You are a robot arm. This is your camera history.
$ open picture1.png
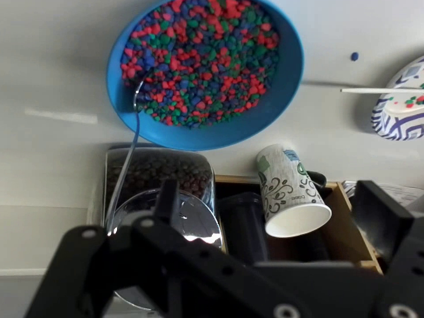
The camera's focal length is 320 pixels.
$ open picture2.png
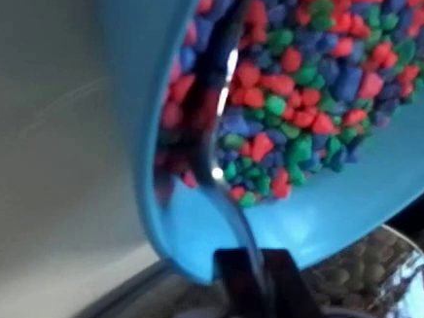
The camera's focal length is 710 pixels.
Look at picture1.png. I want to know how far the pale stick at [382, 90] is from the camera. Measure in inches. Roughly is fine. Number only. 14
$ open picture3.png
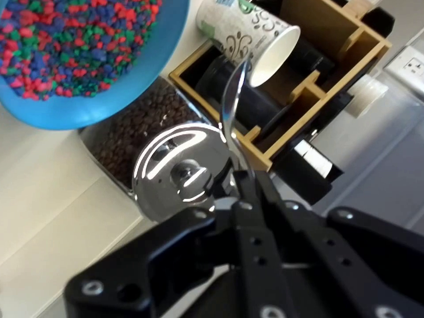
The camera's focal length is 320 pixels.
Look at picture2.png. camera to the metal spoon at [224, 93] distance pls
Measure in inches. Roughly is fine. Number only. 7
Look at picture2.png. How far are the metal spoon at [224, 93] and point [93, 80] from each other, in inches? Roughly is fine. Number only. 2
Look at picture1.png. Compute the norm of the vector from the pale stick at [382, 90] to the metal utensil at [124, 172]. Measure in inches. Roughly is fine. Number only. 12
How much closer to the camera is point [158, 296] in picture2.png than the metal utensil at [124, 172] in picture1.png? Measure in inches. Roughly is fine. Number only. 2
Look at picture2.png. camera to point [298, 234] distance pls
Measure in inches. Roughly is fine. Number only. 9
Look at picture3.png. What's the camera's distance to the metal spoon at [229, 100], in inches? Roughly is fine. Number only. 7
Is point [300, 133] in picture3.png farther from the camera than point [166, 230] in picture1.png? yes
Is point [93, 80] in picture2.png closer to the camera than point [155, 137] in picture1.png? yes
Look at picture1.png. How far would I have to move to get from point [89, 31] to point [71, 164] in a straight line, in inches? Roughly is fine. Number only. 8
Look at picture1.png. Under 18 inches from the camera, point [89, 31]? yes
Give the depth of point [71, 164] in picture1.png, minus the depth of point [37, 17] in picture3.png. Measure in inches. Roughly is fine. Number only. 9
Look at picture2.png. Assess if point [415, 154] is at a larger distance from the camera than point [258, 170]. yes
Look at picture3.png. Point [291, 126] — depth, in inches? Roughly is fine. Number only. 18
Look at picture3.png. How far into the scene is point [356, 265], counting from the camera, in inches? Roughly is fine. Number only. 4
